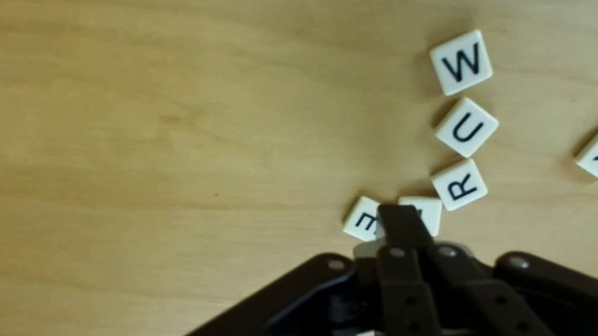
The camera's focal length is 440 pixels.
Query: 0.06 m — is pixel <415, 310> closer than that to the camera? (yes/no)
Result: no
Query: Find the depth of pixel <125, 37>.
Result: It's 164 mm away.
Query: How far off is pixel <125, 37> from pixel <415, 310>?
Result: Just about 138 mm.
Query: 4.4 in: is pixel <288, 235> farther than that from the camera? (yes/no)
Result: yes
